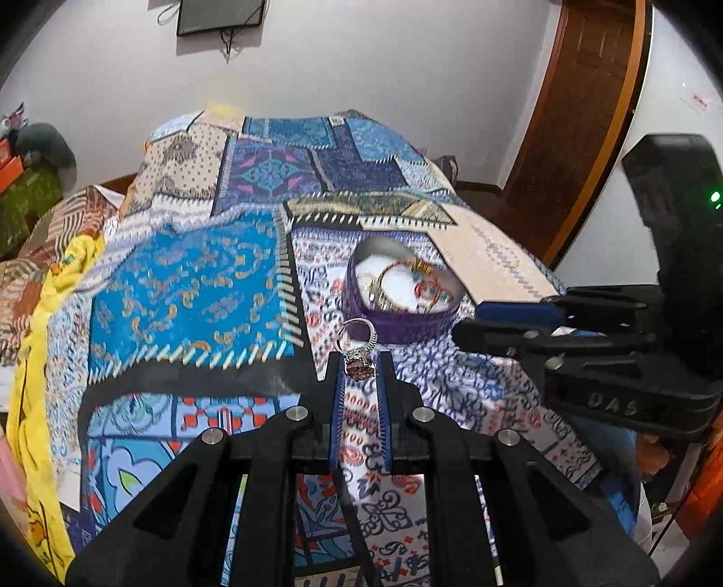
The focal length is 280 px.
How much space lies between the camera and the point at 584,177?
1.190m

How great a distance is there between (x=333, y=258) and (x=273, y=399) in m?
0.147

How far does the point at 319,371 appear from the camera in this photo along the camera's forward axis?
18.8 cm

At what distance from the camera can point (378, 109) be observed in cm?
130.3

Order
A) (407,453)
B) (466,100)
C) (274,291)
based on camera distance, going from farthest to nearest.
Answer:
(466,100), (274,291), (407,453)

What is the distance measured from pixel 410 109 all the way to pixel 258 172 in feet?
4.227

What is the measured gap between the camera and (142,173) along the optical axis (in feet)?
1.353

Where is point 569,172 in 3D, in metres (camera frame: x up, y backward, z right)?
(0.762, -1.301, 1.334)

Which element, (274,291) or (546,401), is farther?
(274,291)

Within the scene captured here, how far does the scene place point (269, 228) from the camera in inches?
12.27

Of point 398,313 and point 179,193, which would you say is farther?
point 179,193

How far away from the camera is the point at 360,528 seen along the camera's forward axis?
11.2 cm

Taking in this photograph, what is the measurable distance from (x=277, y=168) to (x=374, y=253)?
368mm

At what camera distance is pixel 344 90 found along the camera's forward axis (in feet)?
3.819

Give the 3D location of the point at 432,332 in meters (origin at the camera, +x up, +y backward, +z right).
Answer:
(-0.033, -0.210, 0.054)

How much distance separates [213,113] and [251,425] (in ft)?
2.613

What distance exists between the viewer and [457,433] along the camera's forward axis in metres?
0.068

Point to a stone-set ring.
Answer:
(358, 346)
